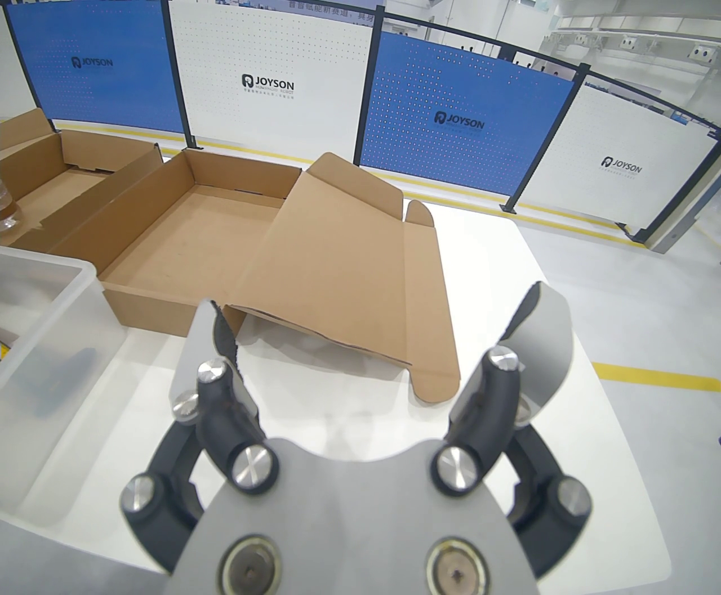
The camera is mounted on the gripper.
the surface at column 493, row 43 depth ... 173.1 cm
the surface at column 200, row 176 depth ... 48.7 cm
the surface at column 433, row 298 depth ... 39.3 cm
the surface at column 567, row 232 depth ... 233.1 cm
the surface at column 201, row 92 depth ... 204.6 cm
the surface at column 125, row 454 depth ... 21.4 cm
